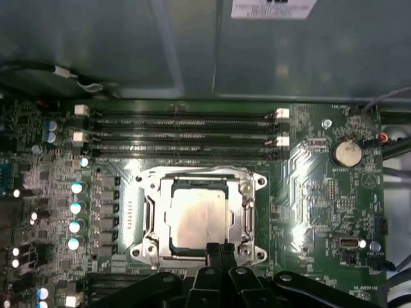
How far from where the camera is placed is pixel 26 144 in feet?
0.653

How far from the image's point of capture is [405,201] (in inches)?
8.24

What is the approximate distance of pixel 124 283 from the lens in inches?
7.40

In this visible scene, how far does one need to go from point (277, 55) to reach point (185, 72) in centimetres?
5.6

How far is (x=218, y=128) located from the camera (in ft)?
0.651

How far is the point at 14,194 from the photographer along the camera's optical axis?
0.602 ft

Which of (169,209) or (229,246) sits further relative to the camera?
(169,209)

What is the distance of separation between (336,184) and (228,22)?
0.151 m

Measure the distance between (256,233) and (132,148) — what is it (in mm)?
115

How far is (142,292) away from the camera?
0.099m

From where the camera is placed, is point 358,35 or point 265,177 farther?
point 265,177

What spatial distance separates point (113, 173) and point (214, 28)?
5.28 inches

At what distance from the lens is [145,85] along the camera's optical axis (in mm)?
189

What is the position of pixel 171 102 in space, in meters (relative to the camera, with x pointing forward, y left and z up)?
(0.201, 0.025, 0.042)

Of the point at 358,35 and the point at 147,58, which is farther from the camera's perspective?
the point at 147,58

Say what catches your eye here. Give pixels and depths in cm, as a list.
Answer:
- cpu cover (245, 215): 18.8 cm

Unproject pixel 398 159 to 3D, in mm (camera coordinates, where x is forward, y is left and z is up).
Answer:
(214, -165, -2)

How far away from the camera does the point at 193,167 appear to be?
196 mm
